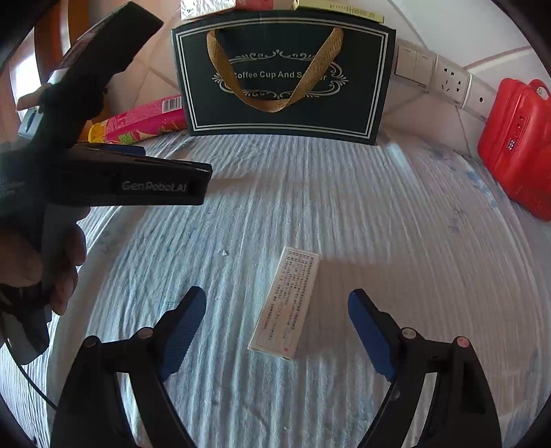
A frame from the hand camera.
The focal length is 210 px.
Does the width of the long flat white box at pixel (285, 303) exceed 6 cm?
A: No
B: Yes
A

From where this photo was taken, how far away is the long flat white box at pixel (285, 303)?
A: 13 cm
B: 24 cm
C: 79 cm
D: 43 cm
A

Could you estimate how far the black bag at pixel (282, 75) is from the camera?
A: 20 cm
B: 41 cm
A

